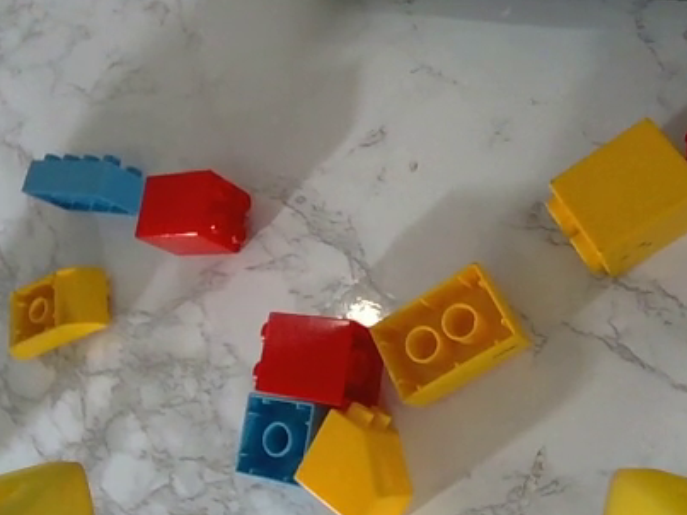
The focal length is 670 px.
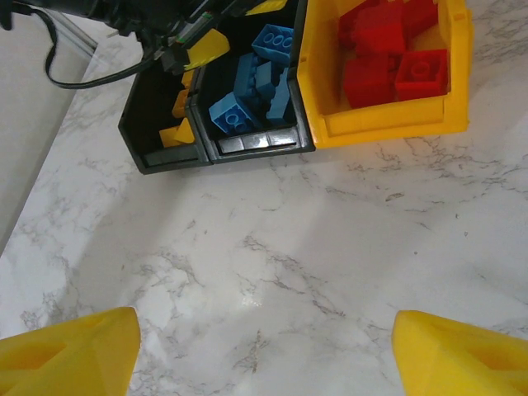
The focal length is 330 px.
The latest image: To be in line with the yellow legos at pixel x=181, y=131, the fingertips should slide 4.2 inches to the left.
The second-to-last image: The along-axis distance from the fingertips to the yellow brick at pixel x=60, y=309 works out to 8.7 inches.
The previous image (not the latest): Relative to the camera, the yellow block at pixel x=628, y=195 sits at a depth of 8.4 inches.
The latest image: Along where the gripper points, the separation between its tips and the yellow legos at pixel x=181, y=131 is 13.0 inches.
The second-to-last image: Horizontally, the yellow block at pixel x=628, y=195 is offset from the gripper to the right.
